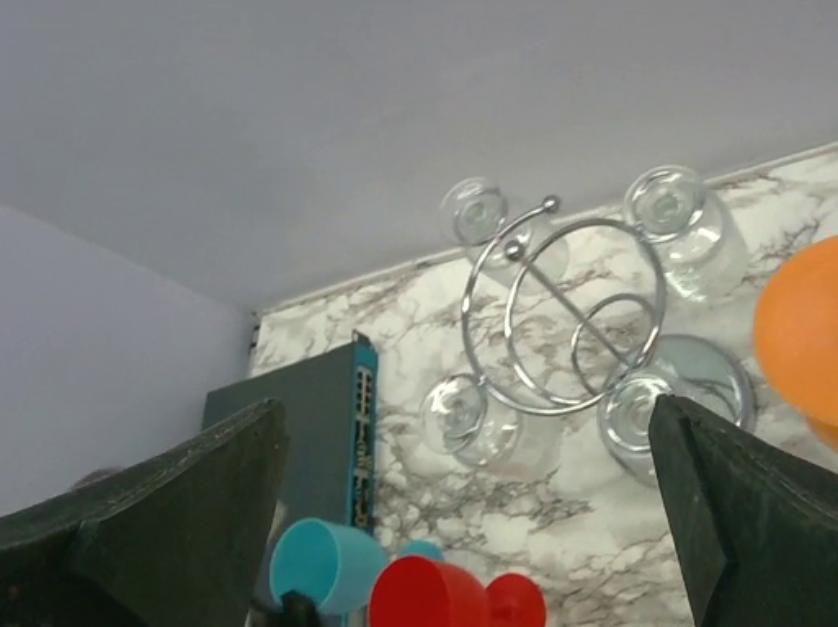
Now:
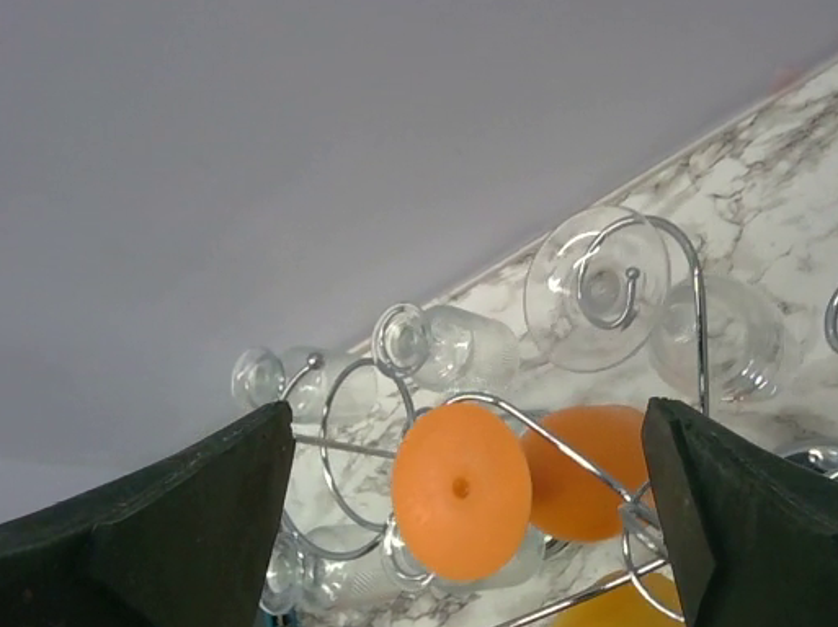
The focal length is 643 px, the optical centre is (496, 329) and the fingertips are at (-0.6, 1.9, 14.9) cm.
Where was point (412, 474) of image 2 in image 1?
[787, 308]
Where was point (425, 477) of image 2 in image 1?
[806, 313]
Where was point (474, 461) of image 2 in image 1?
out of view
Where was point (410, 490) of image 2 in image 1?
[781, 324]
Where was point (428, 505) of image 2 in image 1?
[805, 340]
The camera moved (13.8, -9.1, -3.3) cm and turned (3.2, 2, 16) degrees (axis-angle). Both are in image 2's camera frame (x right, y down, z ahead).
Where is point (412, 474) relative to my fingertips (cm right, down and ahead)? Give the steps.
Same point in image 1: (787, 308)
Lens distortion: small
Corrected for the turn = (787, 308) rotated by (-3.2, -2, -16) degrees = (748, 269)
Disparity in x = 748 − 412 = 336 px
Pixels from centre = 748 − 496 = 252 px
Depth = (focal length × move right − pixels from centre × move ahead) / disparity = (643 × 13.8 − 252 × (-3.3)) / 336 = (8873.4 − (-831.6)) / 336 = 9705 / 336 = 28.9 cm
Right of the camera = (x − centre x) × depth / focal length = (412 − 496) × 28.9 / 643 = -3.8 cm
Down from the camera = (y − centre y) × depth / focal length = (474 − 329) × 28.9 / 643 = 6.5 cm
Offset = (right, down, depth) − fingertips = (-3.8, 6.5, 28.9) − (-0.6, 1.9, 14.9) = (-3.2, 4.6, 14.0) cm
If I closed now, would that point be between the fingertips? no
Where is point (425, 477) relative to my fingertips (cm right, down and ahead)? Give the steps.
Same point in image 1: (806, 313)
Lens distortion: small
Corrected for the turn = (806, 313) rotated by (-3.2, -2, -16) degrees = (767, 268)
Disparity in x = 767 − 425 = 342 px
Pixels from centre = 767 − 496 = 271 px
Depth = (focal length × move right − pixels from centre × move ahead) / disparity = (643 × 13.8 − 271 × (-3.3)) / 342 = (8873.4 − (-894.3)) / 342 = 9767.7 / 342 = 28.6 cm
Right of the camera = (x − centre x) × depth / focal length = (425 − 496) × 28.6 / 643 = -3.2 cm
Down from the camera = (y − centre y) × depth / focal length = (477 − 329) × 28.6 / 643 = 6.6 cm
Offset = (right, down, depth) − fingertips = (-3.2, 6.6, 28.6) − (-0.6, 1.9, 14.9) = (-2.6, 4.7, 13.7) cm
If I closed now, would that point be between the fingertips? no
